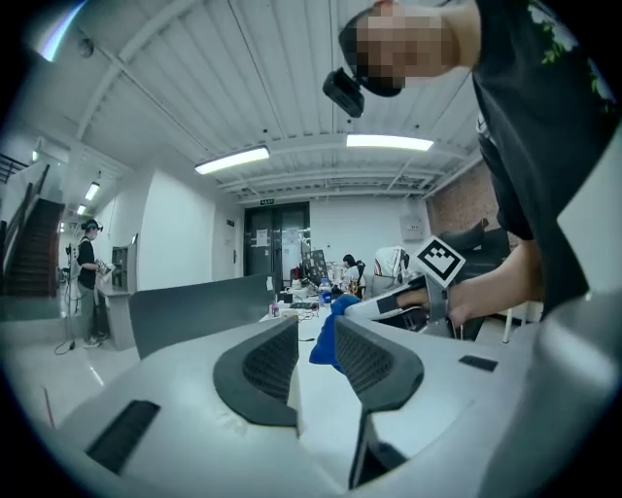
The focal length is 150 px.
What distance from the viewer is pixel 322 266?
1.13 meters

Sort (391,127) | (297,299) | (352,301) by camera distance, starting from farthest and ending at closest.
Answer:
(391,127) > (297,299) > (352,301)

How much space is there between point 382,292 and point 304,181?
8.946 feet

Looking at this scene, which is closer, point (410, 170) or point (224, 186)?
point (410, 170)

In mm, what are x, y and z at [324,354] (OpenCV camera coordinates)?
(11, 131, 151)

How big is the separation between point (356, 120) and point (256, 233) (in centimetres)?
351.1

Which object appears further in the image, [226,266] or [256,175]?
[226,266]

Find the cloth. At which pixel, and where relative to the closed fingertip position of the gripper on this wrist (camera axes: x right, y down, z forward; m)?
(324, 342), offset (0.003, 0.063, 0.045)

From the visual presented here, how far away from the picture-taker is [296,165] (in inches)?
101.10

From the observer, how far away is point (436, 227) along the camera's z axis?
2863mm

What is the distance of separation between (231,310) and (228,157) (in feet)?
6.38

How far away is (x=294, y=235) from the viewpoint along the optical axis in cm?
379.7

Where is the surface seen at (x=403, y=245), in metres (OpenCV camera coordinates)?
(2.207, 0.008, 3.299)

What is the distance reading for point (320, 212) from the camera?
3.65 meters

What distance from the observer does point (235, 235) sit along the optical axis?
3.52 meters

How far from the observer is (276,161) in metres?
2.41

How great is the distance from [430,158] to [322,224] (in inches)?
107.98

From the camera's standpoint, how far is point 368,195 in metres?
3.53
